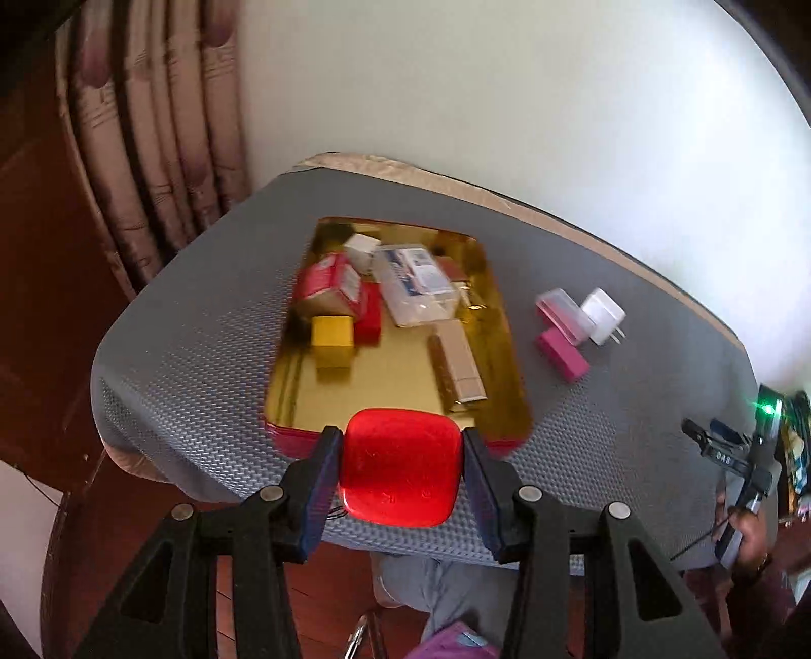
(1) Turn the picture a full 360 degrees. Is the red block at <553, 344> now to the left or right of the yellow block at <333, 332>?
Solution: Right.
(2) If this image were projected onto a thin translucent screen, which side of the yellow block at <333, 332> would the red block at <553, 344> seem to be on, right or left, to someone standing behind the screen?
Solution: Left.
